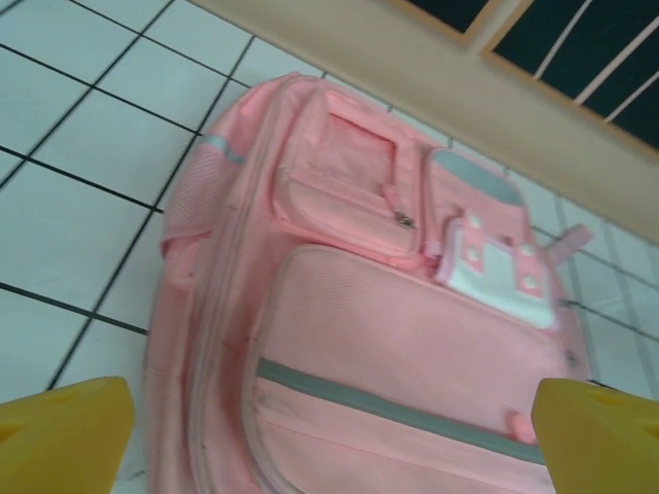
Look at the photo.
Question for the scene: gripper goes 0.22 metres ahead in its facing direction — is the large pink fabric backpack @ [391, 341] still beyond it? Answer: no
Would the white-flapped pocket @ [494, 272] remain out ahead of the end effector after it moves 0.3 metres forward? Answer: no
Can you see if the large pink fabric backpack @ [391, 341] is left of the fingertips? Answer: no
lateral delta fingertips to the white-flapped pocket @ [494, 272]
No need to be exact. Answer: The lateral offset of the white-flapped pocket @ [494, 272] from the gripper fingertips is 0.13 metres right.
